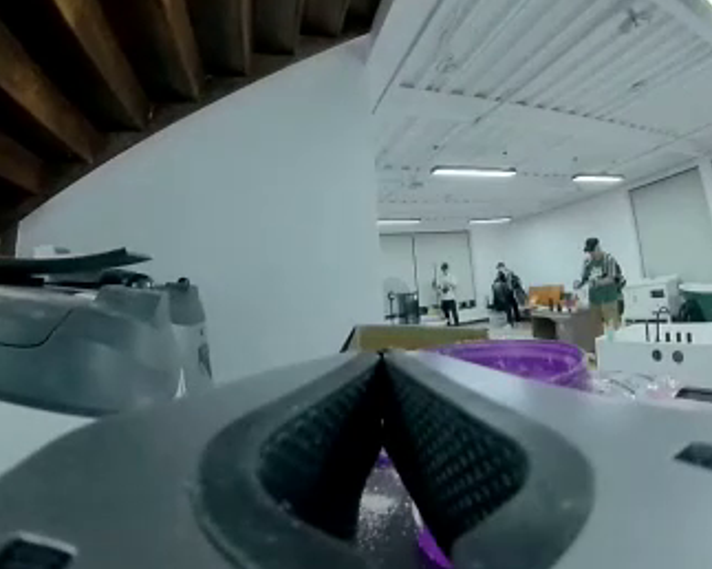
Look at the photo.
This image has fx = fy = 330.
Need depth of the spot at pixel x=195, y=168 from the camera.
The camera is 139 cm from the spot at pixel x=195, y=168.
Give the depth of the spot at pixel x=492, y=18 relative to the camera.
I'd estimate 153 cm.
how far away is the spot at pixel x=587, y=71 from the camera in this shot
201 cm.
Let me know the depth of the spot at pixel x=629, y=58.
Approximately 176 cm.
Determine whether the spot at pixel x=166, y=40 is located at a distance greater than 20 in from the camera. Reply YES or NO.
YES
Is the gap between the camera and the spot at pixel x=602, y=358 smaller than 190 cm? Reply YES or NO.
NO
